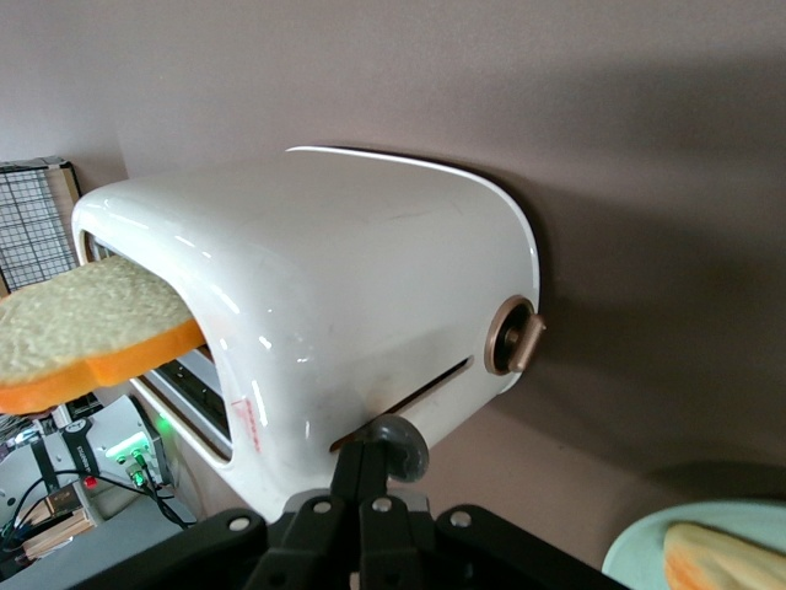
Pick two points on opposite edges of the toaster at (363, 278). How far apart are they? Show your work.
Physical span: about 16.6 cm
Endpoints: (186, 354), (521, 212)
Apparent span = sqrt((521 - 186)^2 + (354 - 212)^2) = 364 px
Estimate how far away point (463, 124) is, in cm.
25.3
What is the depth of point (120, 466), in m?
1.01
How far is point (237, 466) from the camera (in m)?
0.19
